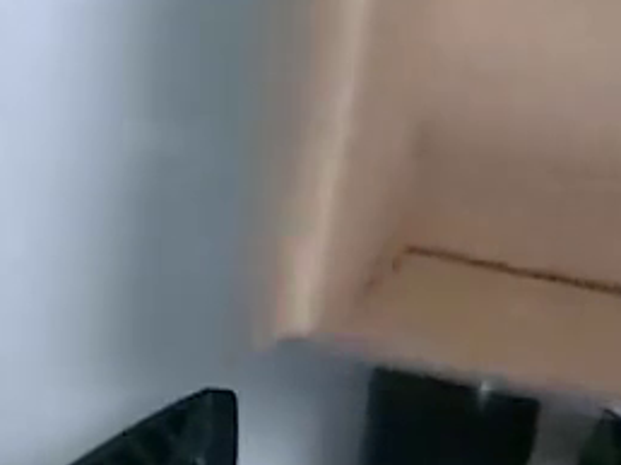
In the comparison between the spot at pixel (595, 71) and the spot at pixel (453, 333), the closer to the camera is the spot at pixel (453, 333).
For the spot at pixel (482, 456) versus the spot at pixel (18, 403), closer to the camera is the spot at pixel (482, 456).
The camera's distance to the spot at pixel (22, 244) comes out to 13.2 centimetres.
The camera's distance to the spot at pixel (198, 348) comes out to 13.0 centimetres.
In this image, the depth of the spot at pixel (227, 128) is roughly 12.5 centimetres.
